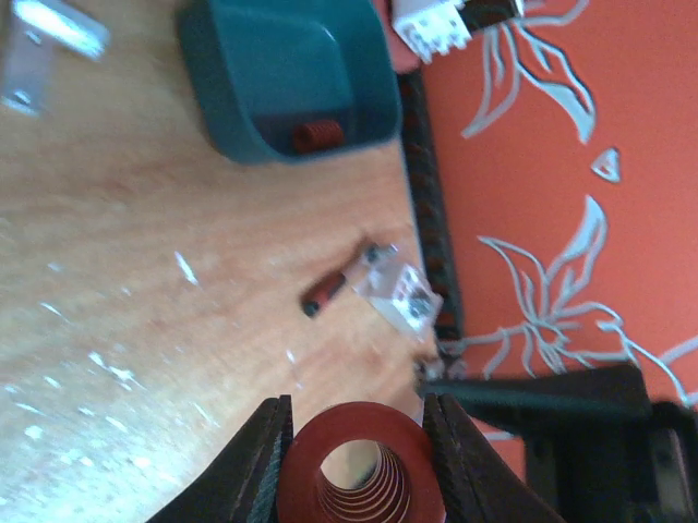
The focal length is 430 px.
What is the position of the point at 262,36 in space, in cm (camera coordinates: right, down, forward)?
(-9.2, -22.5, 41.1)

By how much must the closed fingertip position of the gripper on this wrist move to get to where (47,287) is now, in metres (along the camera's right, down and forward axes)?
(-0.193, -0.021, 0.166)

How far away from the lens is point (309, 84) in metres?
0.464

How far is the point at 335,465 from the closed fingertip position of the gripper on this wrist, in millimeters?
410

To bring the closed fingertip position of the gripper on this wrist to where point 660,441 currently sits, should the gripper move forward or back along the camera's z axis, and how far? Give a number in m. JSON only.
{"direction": "forward", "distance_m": 0.060}

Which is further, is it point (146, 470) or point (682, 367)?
point (682, 367)

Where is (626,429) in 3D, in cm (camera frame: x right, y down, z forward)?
(10.6, 6.4, 16.5)

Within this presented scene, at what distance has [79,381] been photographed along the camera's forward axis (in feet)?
0.893

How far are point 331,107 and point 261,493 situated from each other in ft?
1.581

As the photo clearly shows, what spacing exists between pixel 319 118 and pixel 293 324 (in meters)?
0.228

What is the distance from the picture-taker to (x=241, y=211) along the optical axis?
38.5 cm

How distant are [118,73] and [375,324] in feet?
1.239

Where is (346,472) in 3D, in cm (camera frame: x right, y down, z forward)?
(-1.1, 23.2, 47.8)

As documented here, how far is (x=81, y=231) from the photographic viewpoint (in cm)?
27.8

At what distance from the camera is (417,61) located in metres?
0.606

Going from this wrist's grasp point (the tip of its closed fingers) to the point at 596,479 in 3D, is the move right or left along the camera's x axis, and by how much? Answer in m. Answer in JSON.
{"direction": "right", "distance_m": 0.094}

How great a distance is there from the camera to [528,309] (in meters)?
0.670

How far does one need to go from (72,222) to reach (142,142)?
0.080 m

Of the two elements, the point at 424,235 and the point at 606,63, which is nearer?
the point at 606,63

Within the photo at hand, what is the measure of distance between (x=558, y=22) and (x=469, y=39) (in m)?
0.120

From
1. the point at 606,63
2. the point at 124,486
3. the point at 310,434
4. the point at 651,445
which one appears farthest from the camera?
the point at 606,63

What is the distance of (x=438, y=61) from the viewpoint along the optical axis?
2.116 feet

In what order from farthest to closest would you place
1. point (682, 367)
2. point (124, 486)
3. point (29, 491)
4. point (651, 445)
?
point (682, 367) → point (124, 486) → point (29, 491) → point (651, 445)

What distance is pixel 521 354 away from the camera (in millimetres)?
695

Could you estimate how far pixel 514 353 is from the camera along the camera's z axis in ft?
2.304

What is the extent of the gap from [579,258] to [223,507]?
2.132ft

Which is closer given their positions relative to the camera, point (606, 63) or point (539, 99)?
point (606, 63)
